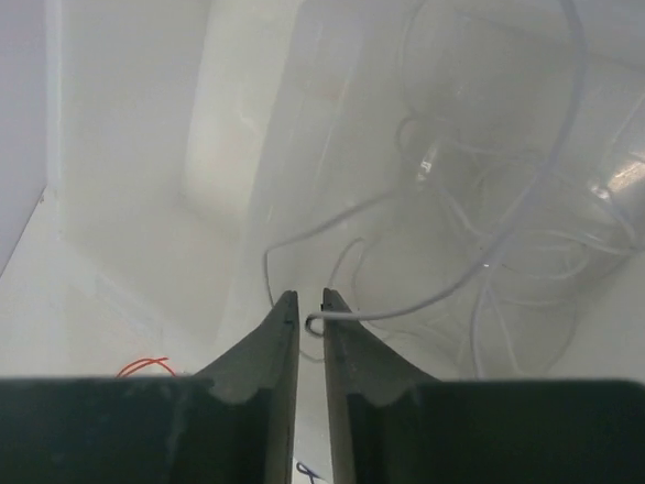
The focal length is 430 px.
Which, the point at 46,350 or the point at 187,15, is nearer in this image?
the point at 187,15

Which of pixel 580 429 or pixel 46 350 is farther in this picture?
pixel 46 350

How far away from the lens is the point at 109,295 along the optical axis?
0.198 m

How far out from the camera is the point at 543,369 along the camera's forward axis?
186 millimetres

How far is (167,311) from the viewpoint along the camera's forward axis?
7.22 inches

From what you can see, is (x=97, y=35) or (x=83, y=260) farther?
(x=83, y=260)

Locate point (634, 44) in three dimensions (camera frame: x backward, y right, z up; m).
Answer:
(-0.136, 0.098, 0.062)

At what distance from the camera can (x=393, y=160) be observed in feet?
0.621

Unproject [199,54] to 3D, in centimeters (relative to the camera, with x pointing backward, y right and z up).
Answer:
(-21.7, -6.2, 9.5)

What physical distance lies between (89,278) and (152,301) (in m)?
0.041

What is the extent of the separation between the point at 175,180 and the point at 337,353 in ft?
0.617

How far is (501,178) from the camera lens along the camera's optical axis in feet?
0.562

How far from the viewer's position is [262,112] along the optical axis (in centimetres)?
21.8

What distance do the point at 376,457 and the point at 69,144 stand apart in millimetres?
187

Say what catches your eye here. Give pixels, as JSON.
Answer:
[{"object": "pale wire", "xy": [478, 268]}]

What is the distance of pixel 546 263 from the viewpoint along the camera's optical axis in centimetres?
17.3

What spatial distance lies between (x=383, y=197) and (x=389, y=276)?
1.52 inches

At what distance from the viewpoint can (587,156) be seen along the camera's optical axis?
155 mm
